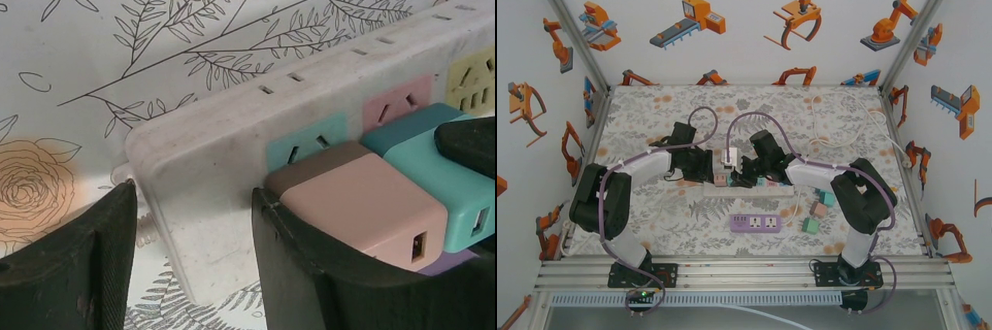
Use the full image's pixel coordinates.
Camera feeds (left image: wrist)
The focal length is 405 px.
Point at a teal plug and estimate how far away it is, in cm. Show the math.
Position in the image: (452, 173)
Edge pixels: (407, 117), (489, 234)
Apparent size = sqrt((489 - 407)^2 + (234 - 117)^2) = 143 px
Real size: about 4.9 cm
Distance from the camera = focal length * real size / apparent size = 405 * 4.9 / 143 = 13.9 cm
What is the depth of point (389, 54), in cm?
15.1
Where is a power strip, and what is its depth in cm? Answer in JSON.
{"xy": [204, 162], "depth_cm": 13.5}
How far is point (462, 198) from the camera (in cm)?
12.1
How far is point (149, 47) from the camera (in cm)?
14.3
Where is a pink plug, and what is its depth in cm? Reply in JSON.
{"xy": [369, 203], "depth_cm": 12.4}
